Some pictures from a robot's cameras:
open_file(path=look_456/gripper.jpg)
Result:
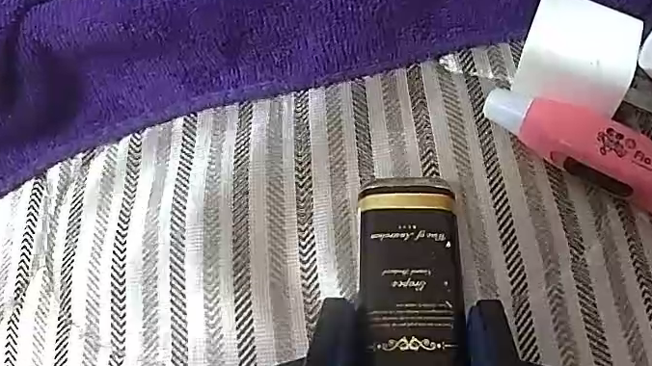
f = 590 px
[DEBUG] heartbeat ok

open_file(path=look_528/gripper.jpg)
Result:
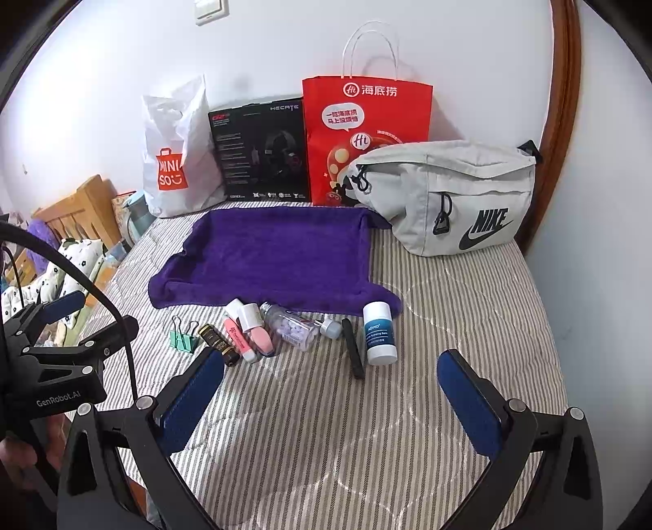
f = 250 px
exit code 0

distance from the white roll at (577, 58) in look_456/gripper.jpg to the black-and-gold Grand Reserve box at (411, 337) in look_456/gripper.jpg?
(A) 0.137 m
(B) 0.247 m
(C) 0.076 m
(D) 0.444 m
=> (C) 0.076 m
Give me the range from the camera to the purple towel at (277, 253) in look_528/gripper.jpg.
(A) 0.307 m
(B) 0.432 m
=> (B) 0.432 m
